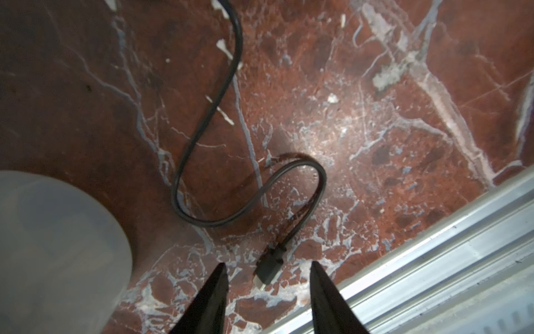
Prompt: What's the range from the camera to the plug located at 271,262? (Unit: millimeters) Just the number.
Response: 104

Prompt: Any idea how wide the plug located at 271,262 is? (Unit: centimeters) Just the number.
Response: 1.2

